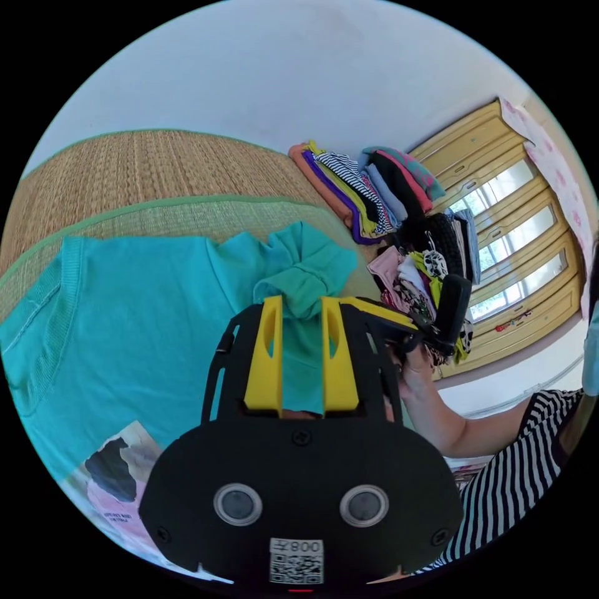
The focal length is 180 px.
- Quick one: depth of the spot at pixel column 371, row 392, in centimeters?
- roughly 6.5cm
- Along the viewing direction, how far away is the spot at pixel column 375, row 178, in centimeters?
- roughly 81.3cm
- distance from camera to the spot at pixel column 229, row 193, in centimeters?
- roughly 29.8cm
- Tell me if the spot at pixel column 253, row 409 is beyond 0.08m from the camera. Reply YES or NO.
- NO
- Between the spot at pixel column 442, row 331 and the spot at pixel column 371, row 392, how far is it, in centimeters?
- roughly 19.2cm
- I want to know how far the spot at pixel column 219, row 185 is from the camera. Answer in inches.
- roughly 11.3in
